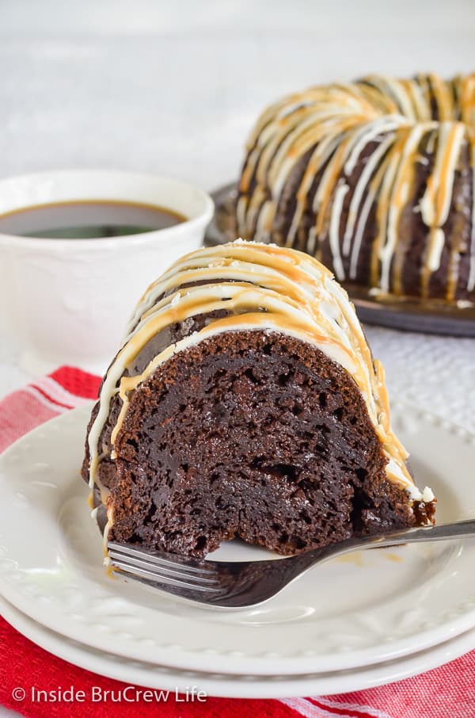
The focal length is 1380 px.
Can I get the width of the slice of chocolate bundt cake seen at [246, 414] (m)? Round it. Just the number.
0.09
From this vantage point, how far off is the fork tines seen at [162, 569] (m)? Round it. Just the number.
0.38
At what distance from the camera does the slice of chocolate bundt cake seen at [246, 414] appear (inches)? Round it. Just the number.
16
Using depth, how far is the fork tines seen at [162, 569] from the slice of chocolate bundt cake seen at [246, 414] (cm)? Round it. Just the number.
5
